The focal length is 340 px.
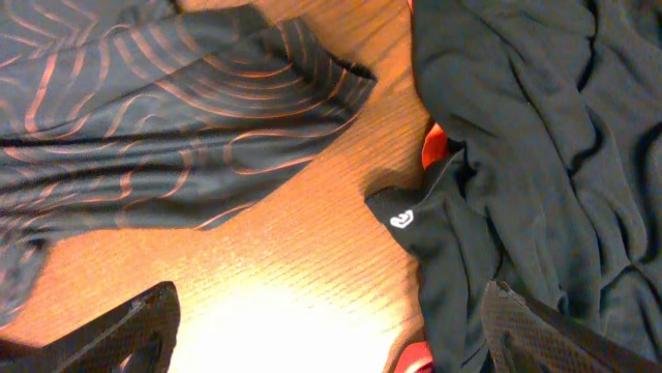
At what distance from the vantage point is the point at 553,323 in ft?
0.220

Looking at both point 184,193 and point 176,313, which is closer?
point 176,313

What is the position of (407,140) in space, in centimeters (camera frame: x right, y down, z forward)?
(6.3, -3.6, 26.9)

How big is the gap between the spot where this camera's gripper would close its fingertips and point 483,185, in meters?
0.162

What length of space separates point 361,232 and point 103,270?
0.648 ft

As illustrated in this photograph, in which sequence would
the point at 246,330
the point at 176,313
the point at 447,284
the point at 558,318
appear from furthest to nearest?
1. the point at 246,330
2. the point at 447,284
3. the point at 176,313
4. the point at 558,318

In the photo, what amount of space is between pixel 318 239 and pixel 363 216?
4.0 cm

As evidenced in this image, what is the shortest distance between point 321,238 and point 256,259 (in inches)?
2.05

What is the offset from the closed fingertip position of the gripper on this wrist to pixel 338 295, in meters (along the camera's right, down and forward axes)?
(0.008, 0.050, 0.162)

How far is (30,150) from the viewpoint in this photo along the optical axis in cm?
25.6

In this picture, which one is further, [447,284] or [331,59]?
[331,59]

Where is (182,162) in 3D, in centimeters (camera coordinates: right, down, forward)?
(-11.3, -1.8, 26.1)

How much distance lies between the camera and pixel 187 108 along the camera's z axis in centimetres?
26.4

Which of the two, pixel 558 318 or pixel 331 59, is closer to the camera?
pixel 558 318

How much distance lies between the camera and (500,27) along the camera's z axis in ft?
0.881

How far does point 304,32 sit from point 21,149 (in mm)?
237

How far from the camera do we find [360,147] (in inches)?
10.53

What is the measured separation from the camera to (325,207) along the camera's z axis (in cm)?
26.2

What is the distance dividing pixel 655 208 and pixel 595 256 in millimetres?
58

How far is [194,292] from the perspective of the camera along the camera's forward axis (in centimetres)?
25.2

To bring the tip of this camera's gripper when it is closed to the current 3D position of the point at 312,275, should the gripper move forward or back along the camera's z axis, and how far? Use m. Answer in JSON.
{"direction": "forward", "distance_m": 0.162}

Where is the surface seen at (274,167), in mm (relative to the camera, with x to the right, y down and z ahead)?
(-42, -14, 263)

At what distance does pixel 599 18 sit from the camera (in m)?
0.258

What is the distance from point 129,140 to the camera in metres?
0.260

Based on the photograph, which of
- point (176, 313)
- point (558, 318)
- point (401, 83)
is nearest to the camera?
point (558, 318)

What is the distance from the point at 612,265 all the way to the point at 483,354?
119mm

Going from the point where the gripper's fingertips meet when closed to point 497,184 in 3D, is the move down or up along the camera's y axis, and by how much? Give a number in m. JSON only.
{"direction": "up", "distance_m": 0.035}
